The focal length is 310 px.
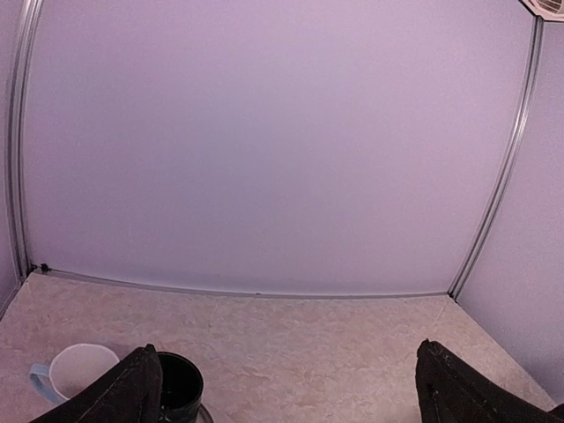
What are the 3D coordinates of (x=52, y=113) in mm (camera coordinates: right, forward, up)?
(-411, 430, 176)

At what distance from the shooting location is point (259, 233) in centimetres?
63.4

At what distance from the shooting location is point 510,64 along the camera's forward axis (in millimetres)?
640

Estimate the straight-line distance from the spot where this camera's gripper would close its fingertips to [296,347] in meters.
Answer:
0.482

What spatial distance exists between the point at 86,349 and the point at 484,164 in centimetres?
95.2

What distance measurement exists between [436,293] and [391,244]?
1.003 feet

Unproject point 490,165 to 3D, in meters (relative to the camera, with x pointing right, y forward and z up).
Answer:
(0.593, 0.748, 0.134)

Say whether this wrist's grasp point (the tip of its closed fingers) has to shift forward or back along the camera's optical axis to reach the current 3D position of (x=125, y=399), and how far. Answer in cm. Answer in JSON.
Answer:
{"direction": "back", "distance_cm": 2.2}

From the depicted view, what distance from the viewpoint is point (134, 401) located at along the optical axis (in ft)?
0.257

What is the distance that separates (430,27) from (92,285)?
2.937ft

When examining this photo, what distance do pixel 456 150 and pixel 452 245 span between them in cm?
29.1

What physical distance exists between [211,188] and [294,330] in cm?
31.7

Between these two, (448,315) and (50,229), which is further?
(448,315)

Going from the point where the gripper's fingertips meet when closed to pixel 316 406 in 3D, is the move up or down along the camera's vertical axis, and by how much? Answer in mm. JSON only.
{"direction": "down", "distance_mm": 248}

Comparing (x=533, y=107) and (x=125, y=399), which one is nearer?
(x=125, y=399)

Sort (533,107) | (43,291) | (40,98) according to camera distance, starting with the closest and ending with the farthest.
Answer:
(40,98) → (43,291) → (533,107)

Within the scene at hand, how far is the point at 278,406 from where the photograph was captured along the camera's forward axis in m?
0.400

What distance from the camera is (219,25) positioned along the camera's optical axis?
0.460 meters

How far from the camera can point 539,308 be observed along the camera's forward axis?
0.601 metres

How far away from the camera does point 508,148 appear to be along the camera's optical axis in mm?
741

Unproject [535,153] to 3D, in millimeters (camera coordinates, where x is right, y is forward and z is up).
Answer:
(719, 672, 166)

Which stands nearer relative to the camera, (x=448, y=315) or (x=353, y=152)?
(x=353, y=152)

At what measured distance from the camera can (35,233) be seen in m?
0.500

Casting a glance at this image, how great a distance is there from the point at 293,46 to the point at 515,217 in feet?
2.499

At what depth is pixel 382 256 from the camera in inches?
29.65

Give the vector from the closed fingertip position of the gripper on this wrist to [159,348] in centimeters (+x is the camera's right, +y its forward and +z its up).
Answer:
(-20.2, 35.3, -17.2)

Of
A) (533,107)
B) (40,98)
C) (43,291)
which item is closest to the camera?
(40,98)
